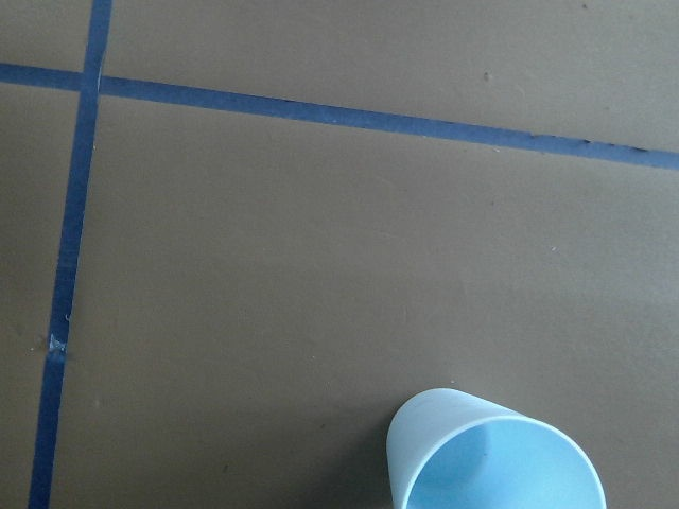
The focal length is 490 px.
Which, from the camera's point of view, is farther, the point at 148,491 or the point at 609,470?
the point at 609,470

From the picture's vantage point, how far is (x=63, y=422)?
0.800 feet

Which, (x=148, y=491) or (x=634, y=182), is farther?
(x=634, y=182)

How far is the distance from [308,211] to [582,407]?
0.183 meters

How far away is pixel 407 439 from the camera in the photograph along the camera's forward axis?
0.701 feet

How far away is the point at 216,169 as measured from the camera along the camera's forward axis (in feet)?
0.841

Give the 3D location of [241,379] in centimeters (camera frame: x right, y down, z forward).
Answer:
(-5.0, 6.2, 25.2)

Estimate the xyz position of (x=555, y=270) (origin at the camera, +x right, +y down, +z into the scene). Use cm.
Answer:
(11.8, 0.7, 27.0)

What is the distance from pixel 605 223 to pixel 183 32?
251mm

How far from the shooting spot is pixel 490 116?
0.271 meters

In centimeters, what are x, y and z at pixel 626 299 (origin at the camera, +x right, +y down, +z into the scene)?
(15.9, 2.3, 27.3)

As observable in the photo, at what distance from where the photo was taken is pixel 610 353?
27.1 centimetres

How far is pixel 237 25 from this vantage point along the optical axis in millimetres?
261

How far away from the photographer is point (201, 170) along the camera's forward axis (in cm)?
25.6

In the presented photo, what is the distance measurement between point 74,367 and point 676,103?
357 millimetres

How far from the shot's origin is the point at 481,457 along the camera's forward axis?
258 millimetres

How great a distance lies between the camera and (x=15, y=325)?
0.799ft

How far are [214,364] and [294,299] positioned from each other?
0.170 feet

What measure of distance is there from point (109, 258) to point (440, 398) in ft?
0.587

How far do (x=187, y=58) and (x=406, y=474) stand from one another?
0.226 meters

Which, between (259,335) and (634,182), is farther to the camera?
(634,182)
